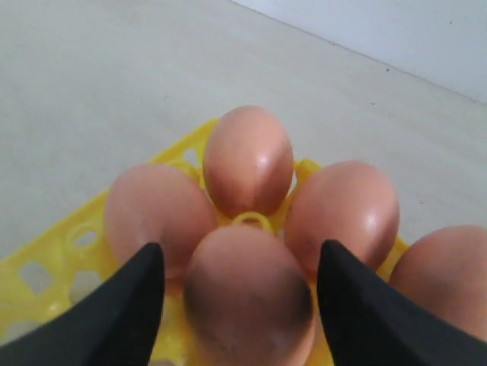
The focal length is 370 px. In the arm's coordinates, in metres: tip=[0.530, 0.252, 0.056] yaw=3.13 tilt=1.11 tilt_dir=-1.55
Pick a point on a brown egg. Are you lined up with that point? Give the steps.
Brown egg: at (247, 159)
Spot straight below the gripper: (240, 267)
Offset right in the image ≈ 0.002 m
Offset up in the image ≈ 0.049 m
Image right, in the arm's axes = (cos(yaw), sin(yaw)) = (cos(3.13), sin(3.13)) = (-1.000, 0.012)
Image up, in the arm's axes = (-sin(yaw), cos(yaw)) = (-0.012, -1.000)
Move = offset right × image right + offset up × image up = 0.002 × (-1.000, 0.012) + 0.049 × (-0.012, -1.000) = (-0.003, -0.049) m
New position = tip + move = (0.530, 0.252) + (-0.003, -0.049) = (0.527, 0.203) m
Length of the move = √((-0.003)² + (-0.049)²) = 0.049 m
Lined up (within 0.02 m)? 0.049 ≥ 0.02, so no
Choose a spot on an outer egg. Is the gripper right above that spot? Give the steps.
Outer egg: at (156, 205)
Spot straight below the gripper: (240, 267)
Offset right in the image ≈ -0.030 m
Offset up in the image ≈ 0.025 m
Image right, in the arm's axes = (cos(yaw), sin(yaw)) = (cos(3.13), sin(3.13)) = (-1.000, 0.012)
Image up, in the arm's axes = (-sin(yaw), cos(yaw)) = (-0.012, -1.000)
Move = offset right × image right + offset up × image up = -0.030 × (-1.000, 0.012) + 0.025 × (-0.012, -1.000) = (0.030, -0.025) m
New position = tip + move = (0.530, 0.252) + (0.030, -0.025) = (0.560, 0.227) m
Length of the move = √(0.030² + (-0.025)²) = 0.039 m
Lined up (within 0.02 m)? 0.039 ≥ 0.02, so no
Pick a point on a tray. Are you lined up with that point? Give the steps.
Tray: at (55, 270)
Spot straight below the gripper: (240, 267)
Offset right in the image ≈ -0.080 m
Offset up in the image ≈ 0.019 m
Image right, in the arm's axes = (cos(yaw), sin(yaw)) = (cos(3.13), sin(3.13)) = (-1.000, 0.012)
Image up, in the arm's axes = (-sin(yaw), cos(yaw)) = (-0.012, -1.000)
Move = offset right × image right + offset up × image up = -0.080 × (-1.000, 0.012) + 0.019 × (-0.012, -1.000) = (0.080, -0.020) m
New position = tip + move = (0.530, 0.252) + (0.080, -0.020) = (0.610, 0.232) m
Length of the move = √(0.080² + (-0.020)²) = 0.082 m
Lined up (within 0.02 m)? 0.082 ≥ 0.02, so no
